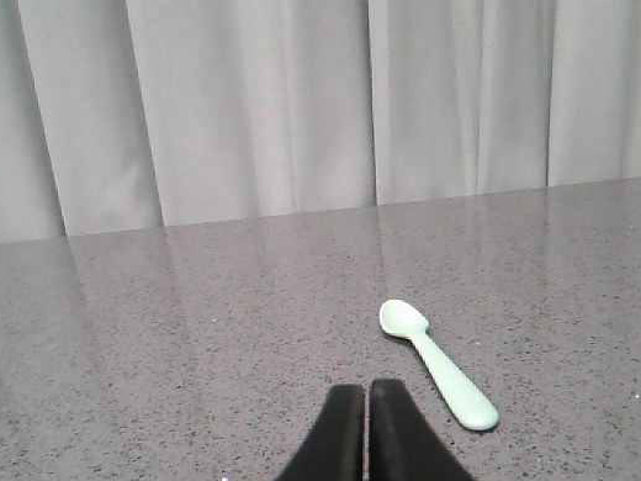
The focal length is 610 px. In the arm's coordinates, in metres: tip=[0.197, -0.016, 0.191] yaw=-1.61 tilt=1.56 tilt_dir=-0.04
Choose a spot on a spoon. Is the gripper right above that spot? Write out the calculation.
Spoon: pixel (440, 366)
Going straight down, the gripper lands: below the image
Error right in the image ≈ 0.046 m
Error up in the image ≈ 0.222 m
Image right, in the arm's axes = (cos(yaw), sin(yaw)) = (cos(-1.61), sin(-1.61)) = (-0.039, -0.999)
Image up, in the arm's axes = (-sin(yaw), cos(yaw)) = (0.999, -0.039)
Move = error right × image right + error up × image up = 0.046 × (-0.039, -0.999) + 0.222 × (0.999, -0.039) = (0.220, -0.055) m
New position = tip + move = (0.197, -0.016) + (0.220, -0.055) = (0.417, -0.071) m
Length of the move = √(0.220² + (-0.055)²) = 0.227 m
Lined up (within 0.02 m)? 0.227 ≥ 0.02, so no
